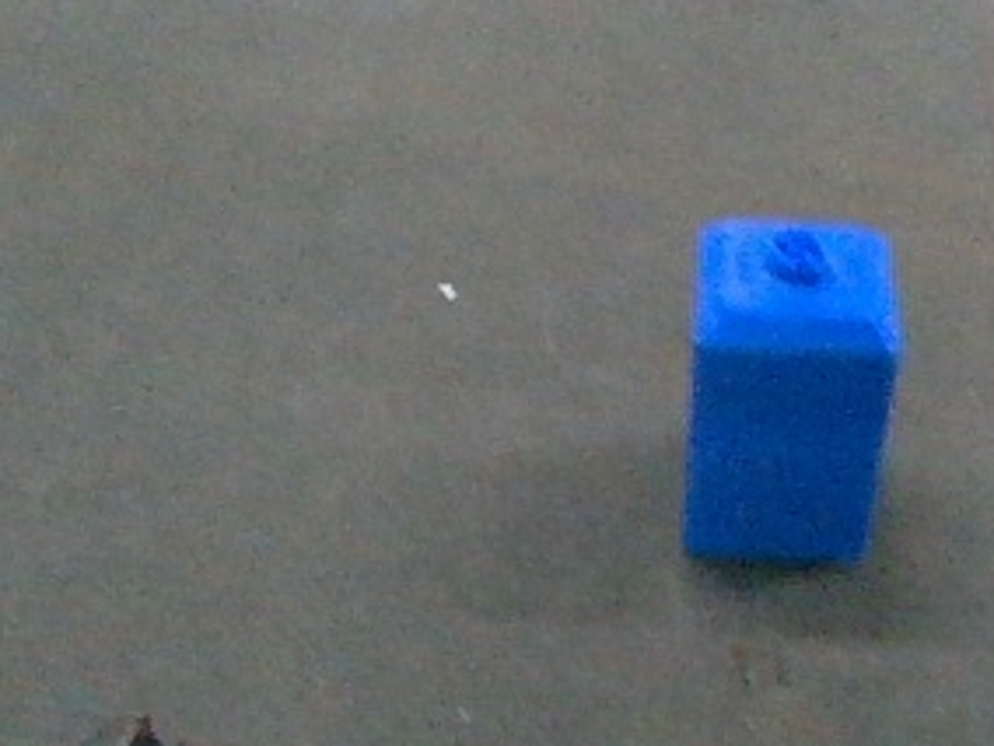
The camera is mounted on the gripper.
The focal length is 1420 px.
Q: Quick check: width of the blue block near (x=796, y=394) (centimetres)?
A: 4.4 centimetres
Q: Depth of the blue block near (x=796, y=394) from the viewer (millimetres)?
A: 308 millimetres
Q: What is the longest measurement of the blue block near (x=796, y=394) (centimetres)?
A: 8.2 centimetres
